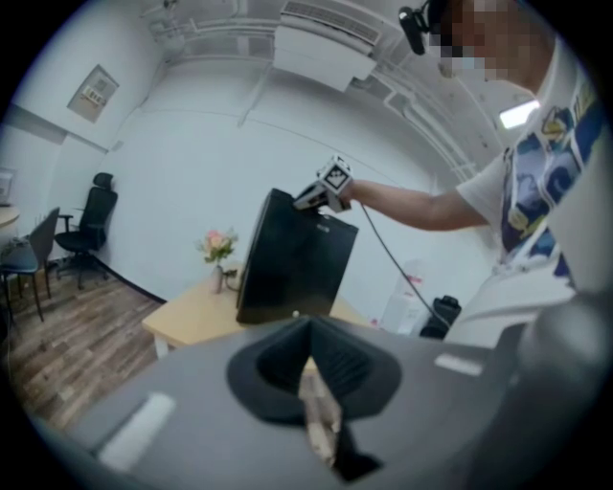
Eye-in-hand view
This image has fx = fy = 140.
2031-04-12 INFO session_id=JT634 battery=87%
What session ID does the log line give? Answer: JT634
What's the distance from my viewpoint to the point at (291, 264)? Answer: 519mm.
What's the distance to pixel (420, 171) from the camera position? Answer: 1630mm.
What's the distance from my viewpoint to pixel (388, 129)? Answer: 1481mm.
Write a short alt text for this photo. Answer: Fisheye view of a person using a gripper to hold a black object over a wooden table in a white-walled room.
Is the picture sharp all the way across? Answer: No, it is fairly soft overall, with a blurry area at the lower right and dark rounded corners.
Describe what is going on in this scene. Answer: A person in a white top with a colourful pattern is reaching out with a gripper device to hold a black, flat-sided object at a light wooden table. A vase of flowers stands on the table, and office chairs are on the wood-look floor to the left. The room has white walls with exposed pipes and an air conditioning unit overhead.
